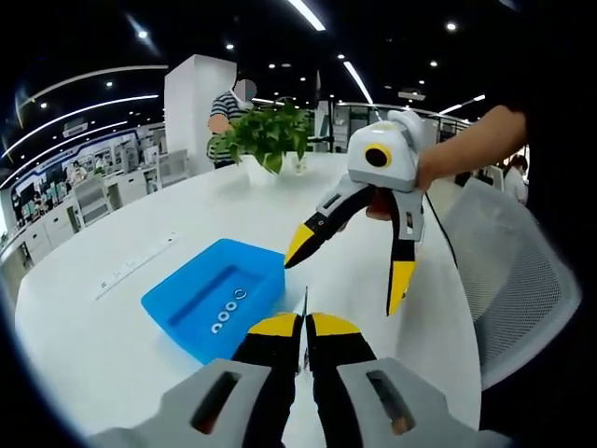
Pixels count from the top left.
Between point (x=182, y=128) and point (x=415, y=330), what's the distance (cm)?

361.4 centimeters

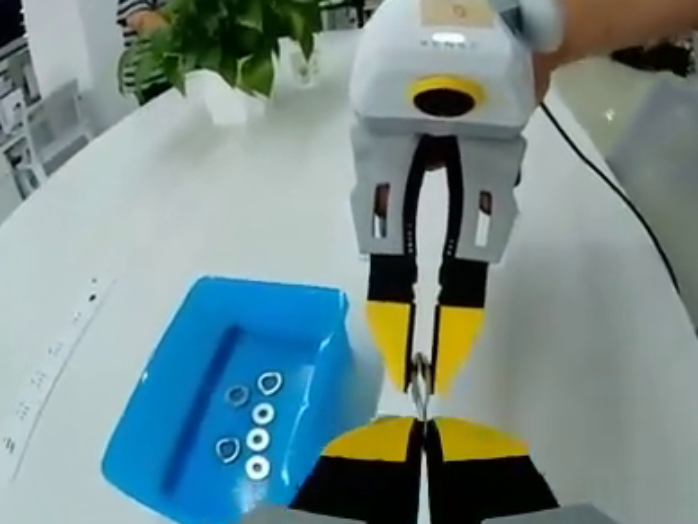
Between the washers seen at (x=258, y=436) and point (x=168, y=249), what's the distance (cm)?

26.4 centimeters

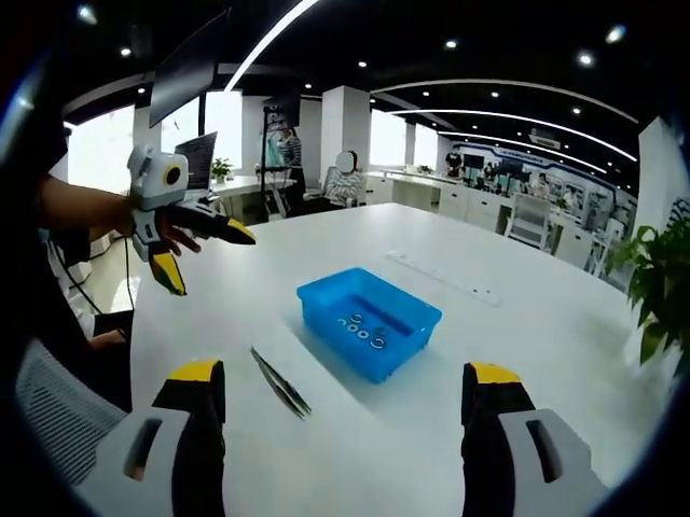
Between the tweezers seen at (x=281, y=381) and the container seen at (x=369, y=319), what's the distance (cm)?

16.2 centimeters

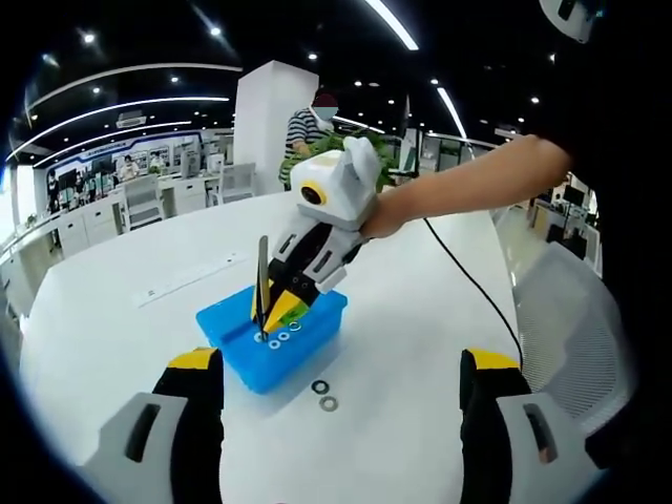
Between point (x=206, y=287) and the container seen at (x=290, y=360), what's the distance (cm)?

25.1 centimeters

